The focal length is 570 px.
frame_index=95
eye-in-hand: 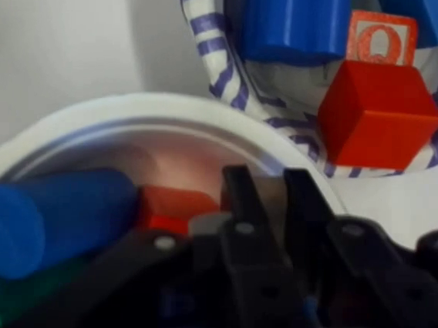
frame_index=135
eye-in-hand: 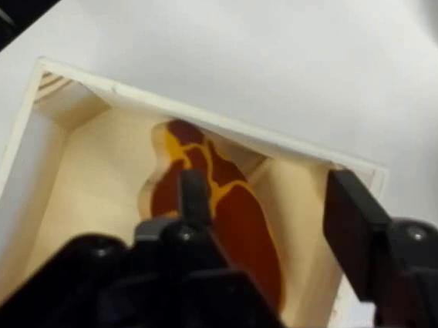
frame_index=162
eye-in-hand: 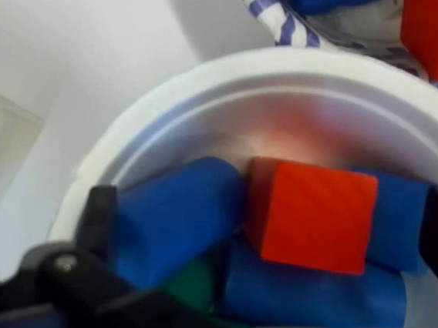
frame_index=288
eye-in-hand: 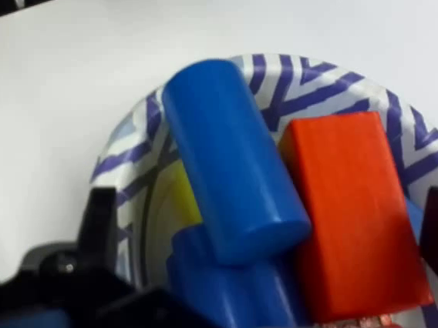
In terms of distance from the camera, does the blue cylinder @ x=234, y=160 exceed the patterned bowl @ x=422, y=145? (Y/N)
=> N.
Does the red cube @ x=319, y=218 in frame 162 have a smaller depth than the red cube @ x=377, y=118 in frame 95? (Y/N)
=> Y.
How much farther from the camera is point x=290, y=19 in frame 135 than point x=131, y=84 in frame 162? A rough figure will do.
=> 37mm.
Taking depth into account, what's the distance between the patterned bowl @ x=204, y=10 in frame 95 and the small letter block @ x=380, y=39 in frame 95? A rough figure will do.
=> 73mm.
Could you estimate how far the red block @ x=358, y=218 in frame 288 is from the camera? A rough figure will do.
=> 174mm.
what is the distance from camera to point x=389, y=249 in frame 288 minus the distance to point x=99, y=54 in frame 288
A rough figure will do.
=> -71mm.
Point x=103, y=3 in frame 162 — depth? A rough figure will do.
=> 229mm.
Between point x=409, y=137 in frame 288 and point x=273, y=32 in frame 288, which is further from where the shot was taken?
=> Point x=273, y=32 in frame 288.
